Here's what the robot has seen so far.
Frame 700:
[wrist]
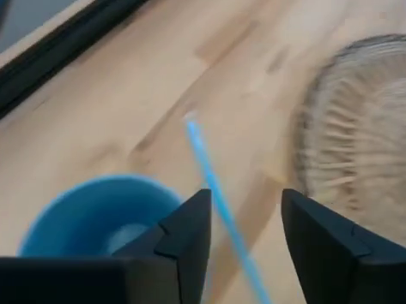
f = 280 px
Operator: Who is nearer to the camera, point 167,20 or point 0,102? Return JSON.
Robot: {"result": "point 0,102"}
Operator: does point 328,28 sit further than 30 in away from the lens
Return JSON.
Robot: {"result": false}
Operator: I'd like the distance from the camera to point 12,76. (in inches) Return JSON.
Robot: {"result_in": 9.2}
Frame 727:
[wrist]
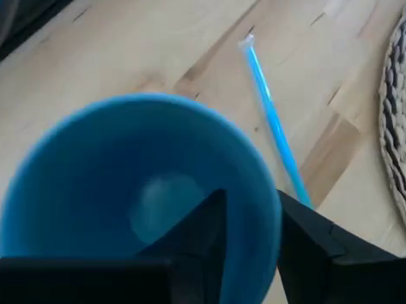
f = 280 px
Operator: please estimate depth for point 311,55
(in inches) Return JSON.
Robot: {"result_in": 8.2}
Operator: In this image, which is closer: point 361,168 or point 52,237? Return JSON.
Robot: {"result": "point 52,237"}
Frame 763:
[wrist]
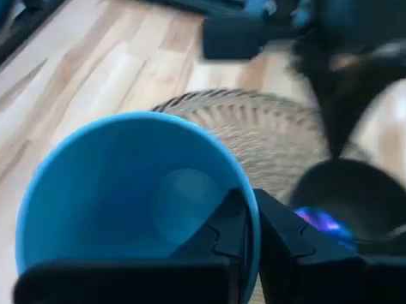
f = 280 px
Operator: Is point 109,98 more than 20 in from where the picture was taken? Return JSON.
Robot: {"result": false}
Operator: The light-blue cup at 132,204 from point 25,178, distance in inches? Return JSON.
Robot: {"result_in": 9.4}
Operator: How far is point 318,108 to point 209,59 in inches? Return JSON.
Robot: {"result_in": 3.2}
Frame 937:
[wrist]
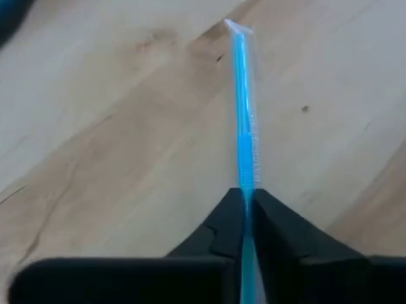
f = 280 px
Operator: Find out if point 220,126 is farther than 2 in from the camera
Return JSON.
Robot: {"result": true}
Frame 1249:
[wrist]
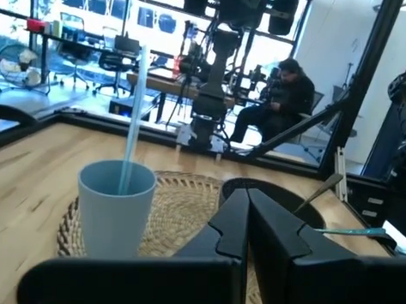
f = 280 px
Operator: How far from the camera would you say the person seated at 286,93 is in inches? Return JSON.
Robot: {"result_in": 96.0}
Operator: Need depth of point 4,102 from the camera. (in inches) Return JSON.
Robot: {"result_in": 130.2}
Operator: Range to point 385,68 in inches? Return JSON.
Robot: {"result_in": 137.3}
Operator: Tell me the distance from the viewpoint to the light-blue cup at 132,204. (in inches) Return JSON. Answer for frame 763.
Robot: {"result_in": 5.5}
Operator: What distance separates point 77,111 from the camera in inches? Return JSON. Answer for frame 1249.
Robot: {"result_in": 30.3}
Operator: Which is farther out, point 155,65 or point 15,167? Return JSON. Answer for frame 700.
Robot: {"result": "point 155,65"}
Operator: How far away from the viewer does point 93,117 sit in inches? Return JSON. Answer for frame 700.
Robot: {"result_in": 9.7}
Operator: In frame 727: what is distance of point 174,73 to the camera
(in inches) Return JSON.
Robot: {"result_in": 7.8}
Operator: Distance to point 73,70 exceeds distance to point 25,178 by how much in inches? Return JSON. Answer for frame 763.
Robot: {"result_in": 3.6}
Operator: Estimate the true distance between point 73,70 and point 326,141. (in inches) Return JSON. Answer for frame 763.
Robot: {"result_in": 14.2}
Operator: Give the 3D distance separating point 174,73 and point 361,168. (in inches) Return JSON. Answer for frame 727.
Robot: {"result_in": 5.9}
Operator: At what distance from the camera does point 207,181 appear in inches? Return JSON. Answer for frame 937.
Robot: {"result_in": 4.6}
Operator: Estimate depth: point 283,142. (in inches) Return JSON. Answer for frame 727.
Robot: {"result_in": 7.6}
